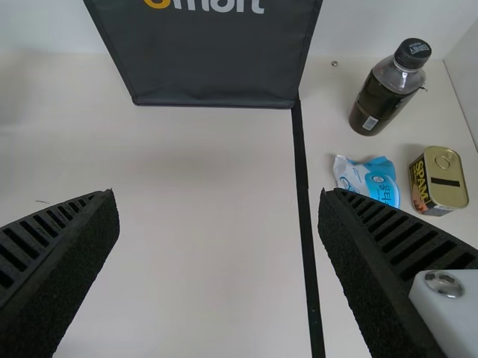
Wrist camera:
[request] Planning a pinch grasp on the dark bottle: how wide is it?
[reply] 72 mm.
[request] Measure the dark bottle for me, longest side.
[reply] 167 mm.
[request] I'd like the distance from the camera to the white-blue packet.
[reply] 412 mm.
